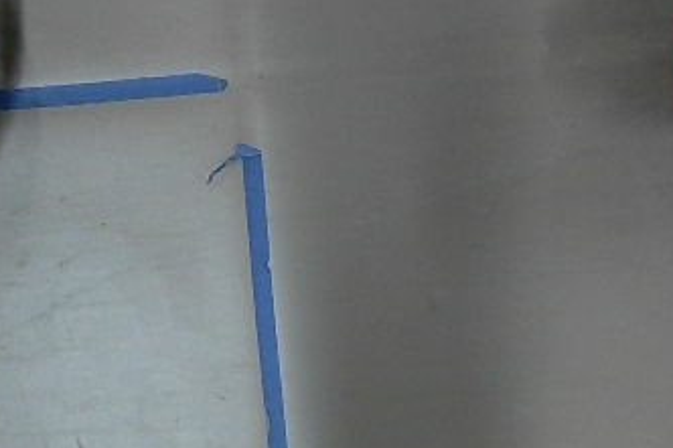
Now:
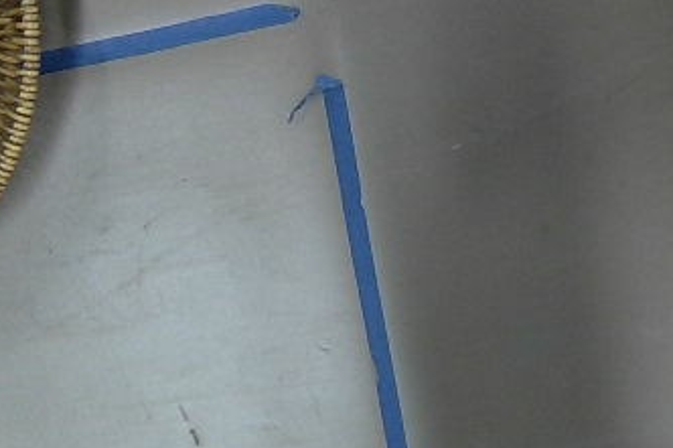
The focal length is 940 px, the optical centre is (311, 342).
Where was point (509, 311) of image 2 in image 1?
[397, 377]
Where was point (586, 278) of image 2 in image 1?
[469, 354]
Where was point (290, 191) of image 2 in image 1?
[204, 246]
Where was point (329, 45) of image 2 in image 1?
[252, 117]
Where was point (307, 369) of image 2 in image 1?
[203, 415]
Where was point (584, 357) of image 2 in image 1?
[462, 427]
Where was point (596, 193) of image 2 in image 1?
[484, 278]
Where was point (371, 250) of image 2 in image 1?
[274, 309]
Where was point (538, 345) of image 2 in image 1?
[420, 412]
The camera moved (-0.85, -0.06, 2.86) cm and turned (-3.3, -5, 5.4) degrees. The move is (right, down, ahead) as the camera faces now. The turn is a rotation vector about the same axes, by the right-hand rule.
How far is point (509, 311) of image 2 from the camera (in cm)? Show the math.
Match in image 1: (397, 377)
Lens distortion: small
With the camera's turn undone = (397, 377) rotated by (3.3, 5, -5.4) degrees = (481, 311)
Disparity in x = 481 - 509 = -28 px
Pixels from centre = 481 - 311 = 170 px
Depth = (focal length * move right - pixels from centre * move ahead) / disparity = (940 * (-0.85) - 170 * 2.86) / (-28) = (-799 - 486.2) / (-28) = -1285.2 / (-28) = 45.9 cm
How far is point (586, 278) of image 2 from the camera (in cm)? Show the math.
Match in image 1: (469, 354)
Lens distortion: small
With the camera's turn undone = (469, 354) rotated by (3.3, 5, -5.4) degrees = (553, 280)
Disparity in x = 553 - 586 = -33 px
Pixels from centre = 553 - 311 = 242 px
Depth = (focal length * move right - pixels from centre * move ahead) / disparity = (940 * (-0.85) - 242 * 2.86) / (-33) = (-799 - 692.12) / (-33) = -1491.12 / (-33) = 45.2 cm
